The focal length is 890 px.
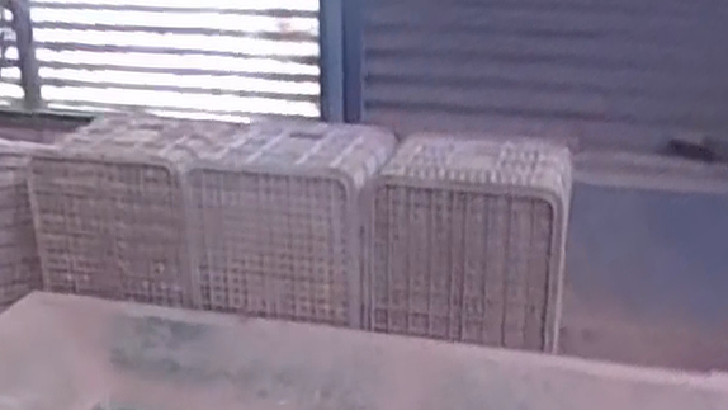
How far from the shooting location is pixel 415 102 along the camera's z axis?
2.316m

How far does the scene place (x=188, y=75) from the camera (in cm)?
247.6

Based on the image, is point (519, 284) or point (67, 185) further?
point (67, 185)

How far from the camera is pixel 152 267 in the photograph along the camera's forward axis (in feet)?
5.568

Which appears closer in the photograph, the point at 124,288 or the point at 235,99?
the point at 124,288

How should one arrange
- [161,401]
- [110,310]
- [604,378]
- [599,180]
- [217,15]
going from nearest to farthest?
[604,378] → [161,401] → [110,310] → [599,180] → [217,15]

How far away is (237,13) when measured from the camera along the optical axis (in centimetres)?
233.0

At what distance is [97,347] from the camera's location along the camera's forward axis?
160.6 cm

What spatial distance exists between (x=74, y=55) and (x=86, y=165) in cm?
108.2

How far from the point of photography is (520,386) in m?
1.475

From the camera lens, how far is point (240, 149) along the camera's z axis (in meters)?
1.569

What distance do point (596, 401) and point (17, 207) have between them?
1256mm

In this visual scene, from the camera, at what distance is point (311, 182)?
148.4 centimetres

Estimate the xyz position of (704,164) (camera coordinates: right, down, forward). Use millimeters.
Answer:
(785, -94, 2040)

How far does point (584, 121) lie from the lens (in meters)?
2.017

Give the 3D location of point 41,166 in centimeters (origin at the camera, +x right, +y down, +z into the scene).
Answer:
(-65.9, -7.8, 181.9)

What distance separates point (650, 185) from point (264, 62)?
104.8 centimetres

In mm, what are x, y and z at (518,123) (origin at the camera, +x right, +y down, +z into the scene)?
(392, -206, 2253)

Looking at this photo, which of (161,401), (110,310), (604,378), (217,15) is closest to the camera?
(604,378)

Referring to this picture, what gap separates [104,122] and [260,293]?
50.5cm

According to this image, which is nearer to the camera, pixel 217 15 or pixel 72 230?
pixel 72 230

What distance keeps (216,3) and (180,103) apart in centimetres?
30.9

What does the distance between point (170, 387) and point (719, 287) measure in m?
1.191
